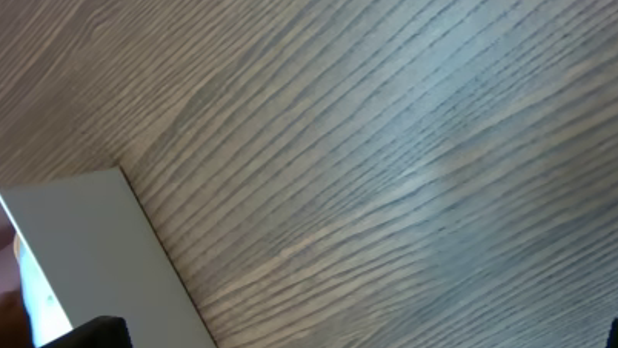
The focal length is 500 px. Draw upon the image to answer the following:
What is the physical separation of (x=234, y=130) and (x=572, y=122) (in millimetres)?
204

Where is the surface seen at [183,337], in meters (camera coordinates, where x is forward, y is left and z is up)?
(0.341, 0.081, -0.108)

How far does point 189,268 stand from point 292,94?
0.475 ft

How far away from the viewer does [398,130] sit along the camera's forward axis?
0.950 ft

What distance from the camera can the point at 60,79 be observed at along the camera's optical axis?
379 millimetres

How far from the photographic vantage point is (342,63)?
29.6 centimetres

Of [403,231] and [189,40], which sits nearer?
[403,231]

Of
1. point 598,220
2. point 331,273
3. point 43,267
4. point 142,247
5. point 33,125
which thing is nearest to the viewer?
point 598,220

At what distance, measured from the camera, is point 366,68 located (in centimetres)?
29.1

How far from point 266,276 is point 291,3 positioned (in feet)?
0.576

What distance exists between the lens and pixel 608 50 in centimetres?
24.1

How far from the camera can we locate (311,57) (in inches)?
11.95

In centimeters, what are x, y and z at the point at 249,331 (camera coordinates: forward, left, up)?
(35.0, 3.9, -10.8)

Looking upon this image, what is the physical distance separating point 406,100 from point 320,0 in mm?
79

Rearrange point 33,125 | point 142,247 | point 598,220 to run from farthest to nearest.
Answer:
point 33,125, point 142,247, point 598,220

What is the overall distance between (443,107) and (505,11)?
0.061 m

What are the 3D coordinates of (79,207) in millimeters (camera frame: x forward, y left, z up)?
(321, 139, -20)

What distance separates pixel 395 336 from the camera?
31.0 centimetres

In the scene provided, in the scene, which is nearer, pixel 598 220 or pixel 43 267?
pixel 598 220

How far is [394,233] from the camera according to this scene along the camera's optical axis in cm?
30.0

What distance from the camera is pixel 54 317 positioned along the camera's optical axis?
313 mm

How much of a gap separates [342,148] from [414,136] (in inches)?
1.78

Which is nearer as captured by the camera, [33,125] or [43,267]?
[43,267]
